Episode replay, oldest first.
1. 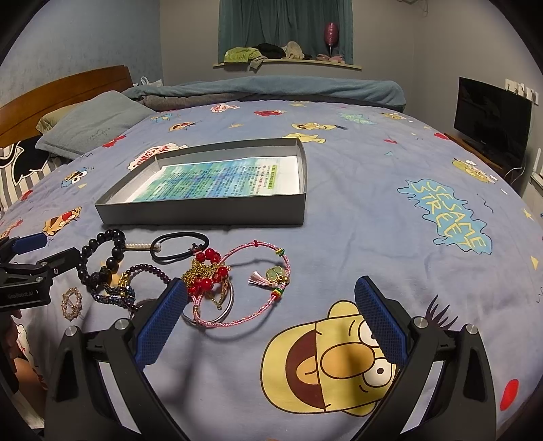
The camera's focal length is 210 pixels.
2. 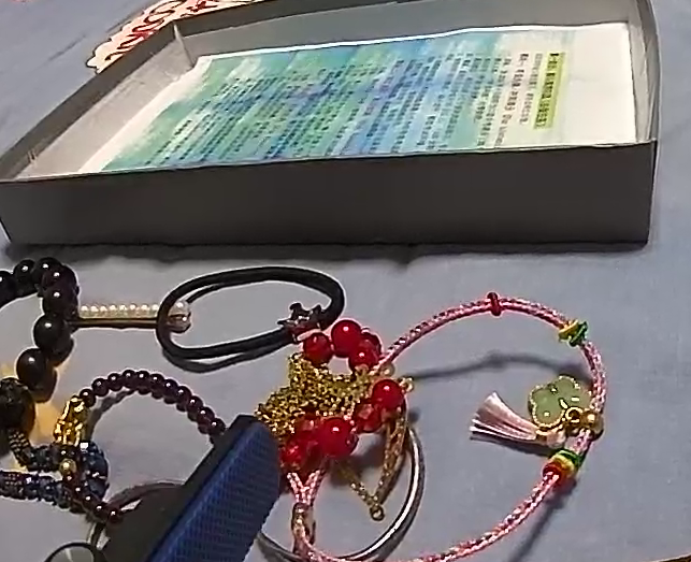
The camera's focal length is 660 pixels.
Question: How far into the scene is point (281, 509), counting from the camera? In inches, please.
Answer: roughly 6.2 inches

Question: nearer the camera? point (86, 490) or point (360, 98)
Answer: point (86, 490)

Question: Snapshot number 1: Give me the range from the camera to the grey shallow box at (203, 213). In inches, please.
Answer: roughly 8.2 inches

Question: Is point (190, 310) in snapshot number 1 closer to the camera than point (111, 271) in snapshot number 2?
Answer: yes

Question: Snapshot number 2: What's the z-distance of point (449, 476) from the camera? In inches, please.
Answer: roughly 5.9 inches

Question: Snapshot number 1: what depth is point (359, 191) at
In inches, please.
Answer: roughly 10.0 inches

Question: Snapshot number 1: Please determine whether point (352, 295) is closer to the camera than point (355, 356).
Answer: no

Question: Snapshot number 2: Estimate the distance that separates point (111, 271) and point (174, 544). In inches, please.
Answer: roughly 7.5 inches

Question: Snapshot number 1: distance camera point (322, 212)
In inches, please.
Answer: roughly 8.8 inches

